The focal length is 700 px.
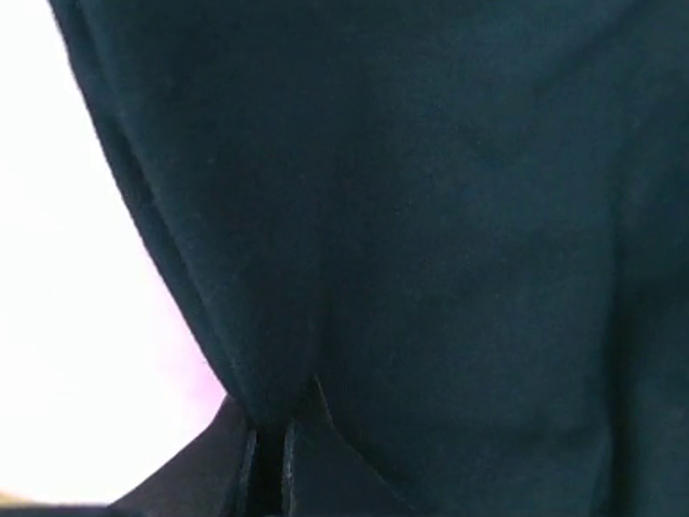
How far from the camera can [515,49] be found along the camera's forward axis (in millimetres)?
191

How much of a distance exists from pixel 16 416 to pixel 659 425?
9.20 inches

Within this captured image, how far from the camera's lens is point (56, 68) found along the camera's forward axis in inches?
9.36

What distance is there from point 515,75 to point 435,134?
2.6cm

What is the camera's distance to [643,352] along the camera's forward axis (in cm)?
20.1

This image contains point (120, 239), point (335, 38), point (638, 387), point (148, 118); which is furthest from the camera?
point (120, 239)

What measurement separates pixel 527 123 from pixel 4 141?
0.603ft

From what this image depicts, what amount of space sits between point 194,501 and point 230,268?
0.070 metres

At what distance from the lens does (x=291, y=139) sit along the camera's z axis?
166mm

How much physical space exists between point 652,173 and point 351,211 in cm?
8.7

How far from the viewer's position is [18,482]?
10.89 inches

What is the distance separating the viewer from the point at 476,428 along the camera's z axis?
199mm

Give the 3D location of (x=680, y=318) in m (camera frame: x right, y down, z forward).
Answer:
(0.094, 0.017, 0.198)

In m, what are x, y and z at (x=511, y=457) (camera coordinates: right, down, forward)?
(0.048, 0.057, 0.200)

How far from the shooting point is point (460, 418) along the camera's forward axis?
7.82 inches

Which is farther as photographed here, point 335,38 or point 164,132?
point 335,38

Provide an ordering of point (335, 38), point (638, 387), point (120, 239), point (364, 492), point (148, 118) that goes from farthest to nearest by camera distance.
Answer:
point (120, 239)
point (638, 387)
point (335, 38)
point (148, 118)
point (364, 492)

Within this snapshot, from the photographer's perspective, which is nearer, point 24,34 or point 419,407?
point 419,407

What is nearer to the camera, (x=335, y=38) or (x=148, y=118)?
(x=148, y=118)

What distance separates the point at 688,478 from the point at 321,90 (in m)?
0.148

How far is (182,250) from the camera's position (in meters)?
0.136

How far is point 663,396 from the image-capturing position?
199mm

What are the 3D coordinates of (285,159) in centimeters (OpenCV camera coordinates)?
(-1.4, -2.3, 16.4)
